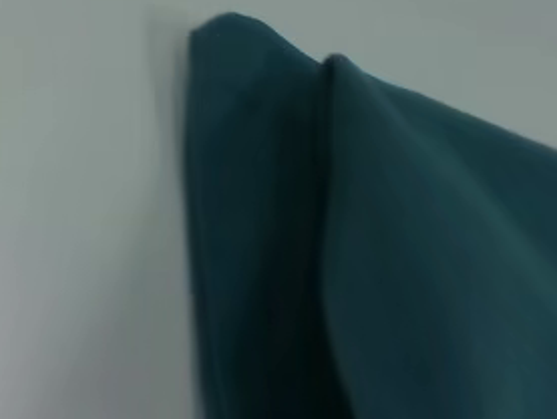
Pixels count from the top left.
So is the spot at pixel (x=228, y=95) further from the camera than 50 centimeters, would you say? No.
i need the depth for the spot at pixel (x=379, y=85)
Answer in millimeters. About 347 millimeters.
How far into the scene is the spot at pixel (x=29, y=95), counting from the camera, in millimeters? About 271 millimeters.
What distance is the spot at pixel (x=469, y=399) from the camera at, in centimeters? About 28.2 centimeters.
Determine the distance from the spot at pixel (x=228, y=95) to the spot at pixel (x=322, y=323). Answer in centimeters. About 6.6 centimeters.
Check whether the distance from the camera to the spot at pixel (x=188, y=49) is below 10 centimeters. No.
